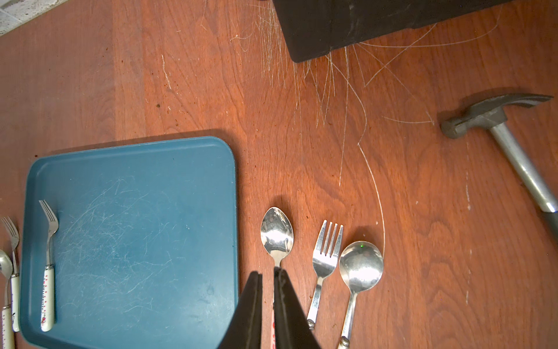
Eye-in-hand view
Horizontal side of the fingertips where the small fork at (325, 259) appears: right
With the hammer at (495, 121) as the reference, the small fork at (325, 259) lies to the left in the picture.
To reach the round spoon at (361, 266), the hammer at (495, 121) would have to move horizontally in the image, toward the left.
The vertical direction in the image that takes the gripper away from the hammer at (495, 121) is down.
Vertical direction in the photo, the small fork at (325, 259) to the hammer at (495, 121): up.
